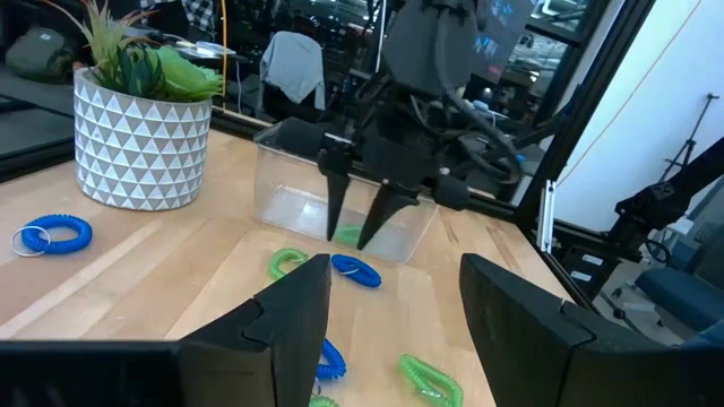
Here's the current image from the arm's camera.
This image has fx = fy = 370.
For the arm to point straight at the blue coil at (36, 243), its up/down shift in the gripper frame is 0.077 meters down.
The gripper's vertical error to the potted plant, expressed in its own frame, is 0.040 meters up.
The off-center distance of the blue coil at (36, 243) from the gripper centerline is 0.287 meters left.
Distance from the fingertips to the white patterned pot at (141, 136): 0.360 meters.
